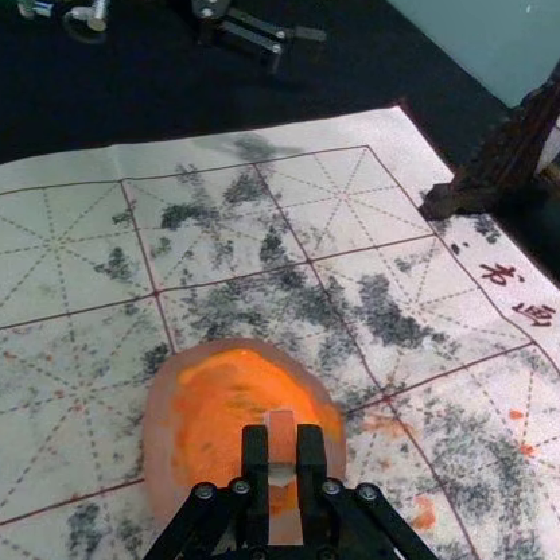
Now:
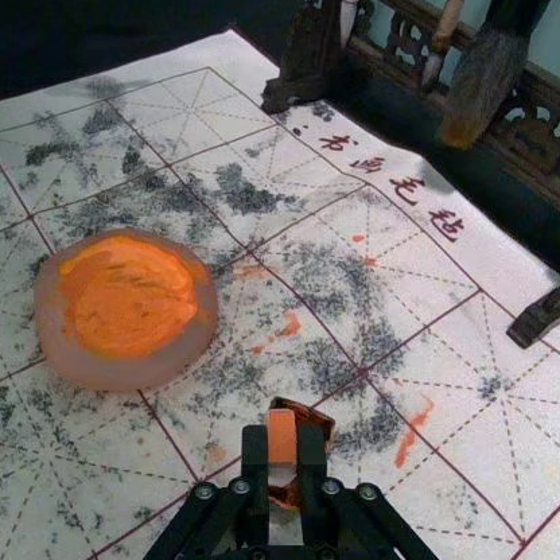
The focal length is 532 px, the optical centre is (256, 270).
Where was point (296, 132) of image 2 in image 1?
[455, 249]
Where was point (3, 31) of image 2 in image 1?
[163, 62]
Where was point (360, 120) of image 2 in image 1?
[530, 251]
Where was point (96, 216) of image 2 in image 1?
[224, 308]
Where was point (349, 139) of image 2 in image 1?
[514, 272]
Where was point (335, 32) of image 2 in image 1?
[531, 153]
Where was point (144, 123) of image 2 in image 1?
[291, 201]
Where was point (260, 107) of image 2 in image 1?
[418, 208]
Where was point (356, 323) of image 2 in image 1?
[500, 532]
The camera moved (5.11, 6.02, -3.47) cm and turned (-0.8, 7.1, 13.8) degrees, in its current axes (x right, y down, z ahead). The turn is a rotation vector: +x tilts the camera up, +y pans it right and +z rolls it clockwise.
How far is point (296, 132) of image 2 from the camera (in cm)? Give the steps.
Same point in image 1: (455, 249)
Lens distortion: small
Corrected for the turn = (455, 249) rotated by (0.8, -7.1, -13.8) degrees = (373, 205)
Parallax in x = 373 - 296 = 77 px
Pixels from centre = 373 - 256 = 117 px
Depth = (focal length * move right - pixels from centre * move ahead) / parallax = (532 * 5.11 - 117 * (-3.47)) / 77 = (2718.52 - (-405.99)) / 77 = 3124.51 / 77 = 40.6 cm
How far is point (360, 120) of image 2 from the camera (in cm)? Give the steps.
Same point in image 1: (530, 251)
Lens distortion: small
Corrected for the turn = (530, 251) rotated by (0.8, -7.1, -13.8) degrees = (440, 191)
Parallax in x = 440 - 360 = 80 px
Pixels from centre = 440 - 256 = 184 px
Depth = (focal length * move right - pixels from centre * move ahead) / parallax = (532 * 5.11 - 184 * (-3.47)) / 80 = (2718.52 - (-638.48)) / 80 = 3357 / 80 = 42.0 cm
